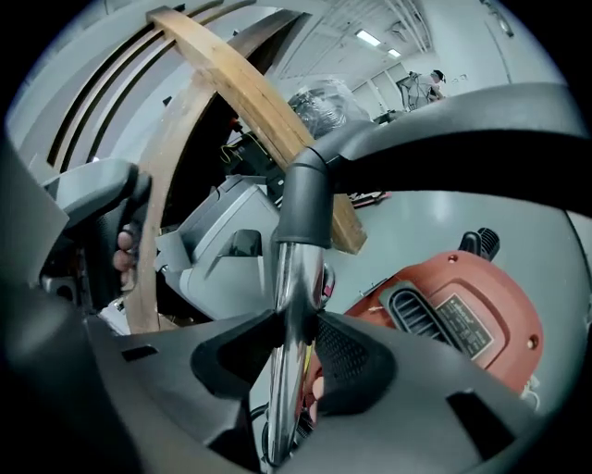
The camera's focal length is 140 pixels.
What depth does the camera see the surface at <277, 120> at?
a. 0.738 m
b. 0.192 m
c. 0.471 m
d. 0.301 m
c

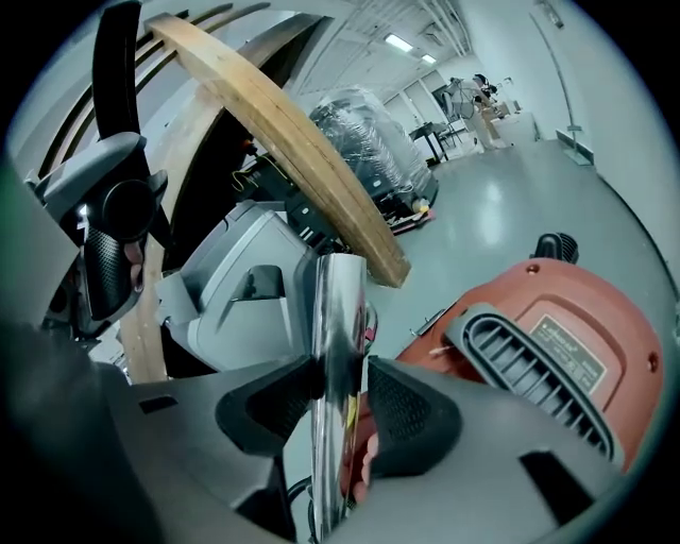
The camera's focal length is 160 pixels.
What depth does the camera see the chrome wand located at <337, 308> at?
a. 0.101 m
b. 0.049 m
a

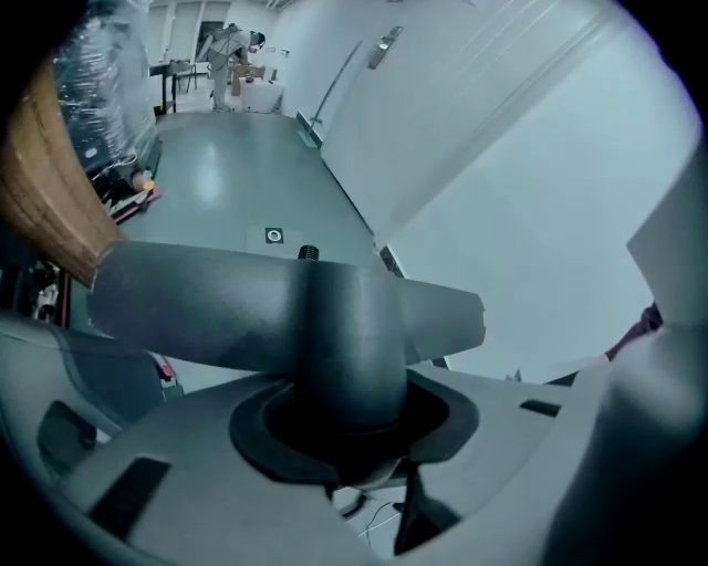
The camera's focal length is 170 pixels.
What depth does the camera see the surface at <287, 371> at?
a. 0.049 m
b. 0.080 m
b

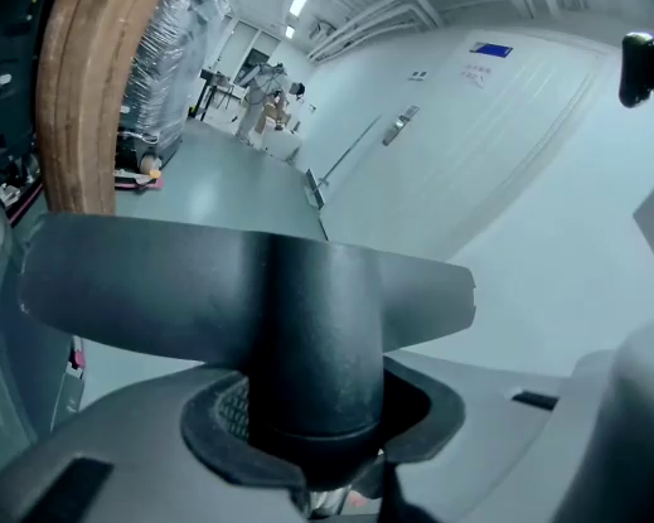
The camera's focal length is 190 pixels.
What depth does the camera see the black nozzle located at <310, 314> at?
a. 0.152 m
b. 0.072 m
b

